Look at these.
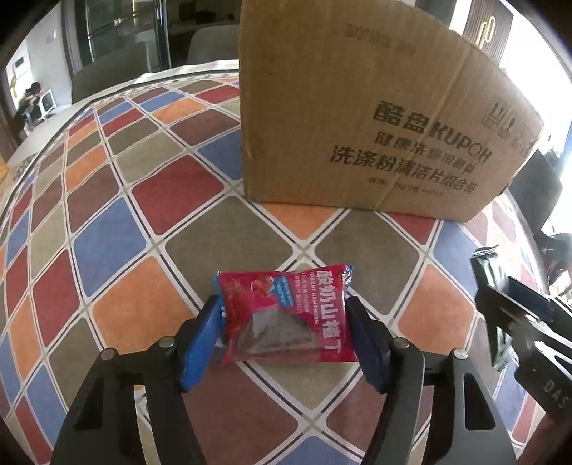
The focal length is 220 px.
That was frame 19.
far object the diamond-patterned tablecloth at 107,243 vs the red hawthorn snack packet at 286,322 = The diamond-patterned tablecloth.
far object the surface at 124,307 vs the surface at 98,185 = The surface at 98,185.
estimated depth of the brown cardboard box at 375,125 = 9.6 centimeters.
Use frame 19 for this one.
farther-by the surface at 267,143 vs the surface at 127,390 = 5.8 centimeters.
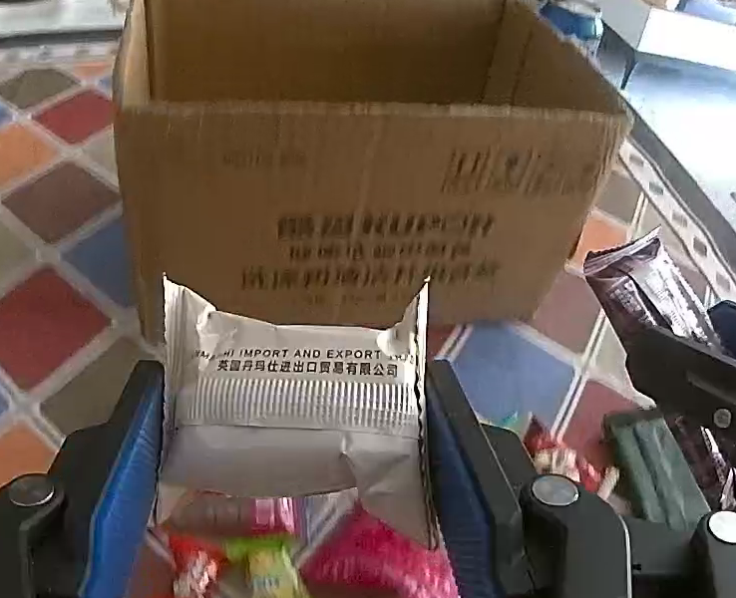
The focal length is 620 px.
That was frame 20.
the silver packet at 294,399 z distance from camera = 10.8 centimeters.
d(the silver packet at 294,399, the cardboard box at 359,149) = 15.0 centimeters.
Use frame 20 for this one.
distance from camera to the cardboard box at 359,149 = 23.6 centimeters.
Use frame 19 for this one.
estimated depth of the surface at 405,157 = 11.3 centimeters.
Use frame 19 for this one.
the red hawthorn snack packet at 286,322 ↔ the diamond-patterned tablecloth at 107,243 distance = 14.9 centimeters.
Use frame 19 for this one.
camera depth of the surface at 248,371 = 10.4 centimeters.
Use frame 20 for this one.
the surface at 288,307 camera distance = 30.9 centimeters.
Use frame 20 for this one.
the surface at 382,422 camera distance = 10.7 centimeters.
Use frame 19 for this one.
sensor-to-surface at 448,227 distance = 17.1 centimeters.
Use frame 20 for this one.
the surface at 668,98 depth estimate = 228.4 centimeters.
